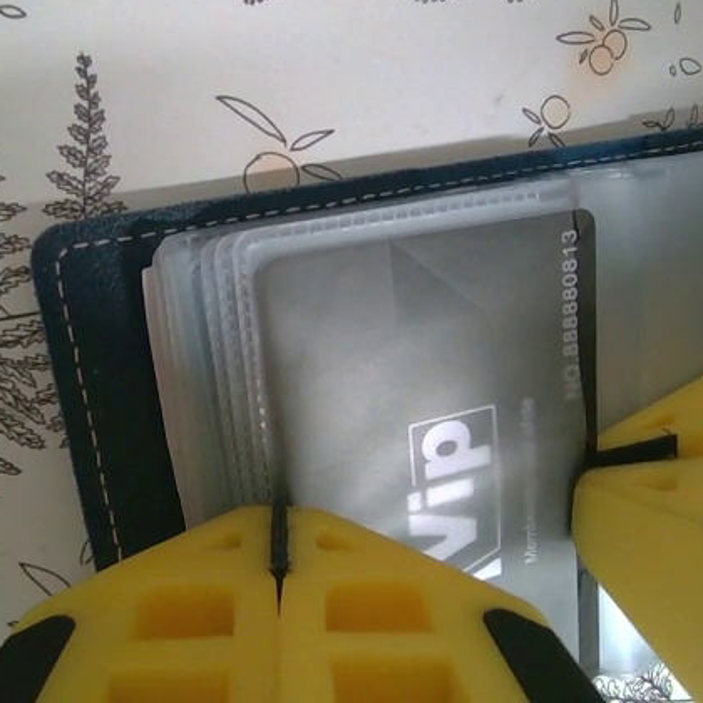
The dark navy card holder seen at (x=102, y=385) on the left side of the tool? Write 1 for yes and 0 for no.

1

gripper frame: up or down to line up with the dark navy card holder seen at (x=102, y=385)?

up

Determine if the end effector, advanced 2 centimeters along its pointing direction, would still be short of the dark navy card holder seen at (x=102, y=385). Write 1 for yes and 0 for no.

0

